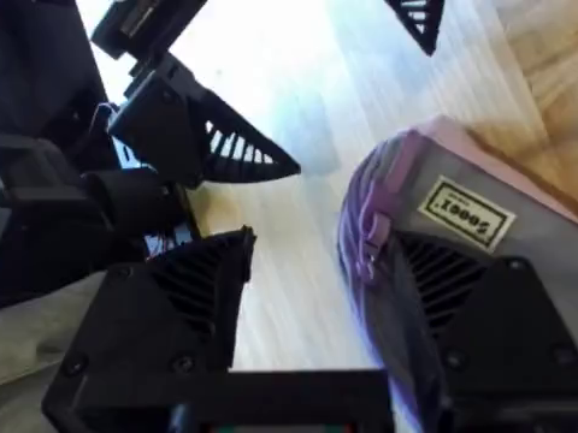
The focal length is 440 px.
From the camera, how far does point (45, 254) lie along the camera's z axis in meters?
0.33

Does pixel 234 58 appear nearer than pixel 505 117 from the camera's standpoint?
No

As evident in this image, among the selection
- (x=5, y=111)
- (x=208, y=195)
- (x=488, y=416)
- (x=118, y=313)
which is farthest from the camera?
(x=5, y=111)

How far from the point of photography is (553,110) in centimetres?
21.3

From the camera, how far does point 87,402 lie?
0.334ft

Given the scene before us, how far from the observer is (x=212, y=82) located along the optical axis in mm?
368

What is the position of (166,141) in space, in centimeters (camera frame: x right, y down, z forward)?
(-6.1, -3.8, 22.6)

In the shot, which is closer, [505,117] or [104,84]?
[505,117]

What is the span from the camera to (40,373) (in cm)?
104.9

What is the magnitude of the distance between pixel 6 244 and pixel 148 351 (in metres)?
0.23

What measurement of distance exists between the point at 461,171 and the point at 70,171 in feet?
0.91

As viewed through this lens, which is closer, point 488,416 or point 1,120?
point 488,416

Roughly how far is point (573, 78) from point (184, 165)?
0.20 m

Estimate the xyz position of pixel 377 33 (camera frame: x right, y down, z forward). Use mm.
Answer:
(55, -114, 268)

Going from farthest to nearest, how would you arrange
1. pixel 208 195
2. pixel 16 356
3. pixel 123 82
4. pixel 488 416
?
pixel 16 356
pixel 123 82
pixel 208 195
pixel 488 416

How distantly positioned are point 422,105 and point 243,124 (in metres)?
0.11

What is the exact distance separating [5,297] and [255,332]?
3.174 feet

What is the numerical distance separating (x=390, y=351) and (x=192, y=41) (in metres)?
0.30

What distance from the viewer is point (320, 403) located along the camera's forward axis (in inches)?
3.78

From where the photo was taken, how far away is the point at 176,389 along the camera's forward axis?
0.337 ft

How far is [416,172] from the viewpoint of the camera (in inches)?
8.18

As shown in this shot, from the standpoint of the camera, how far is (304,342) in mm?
345

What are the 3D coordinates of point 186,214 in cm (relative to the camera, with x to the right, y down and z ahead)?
(-9.4, -0.2, 41.1)
